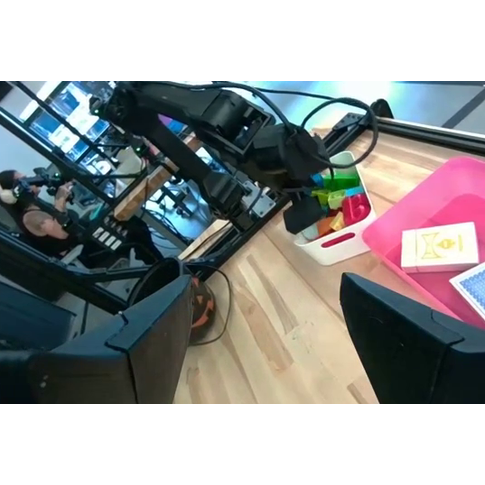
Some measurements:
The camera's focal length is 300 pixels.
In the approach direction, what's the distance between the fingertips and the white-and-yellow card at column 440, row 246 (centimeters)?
28.6
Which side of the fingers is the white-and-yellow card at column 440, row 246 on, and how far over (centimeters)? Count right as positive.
+26.3
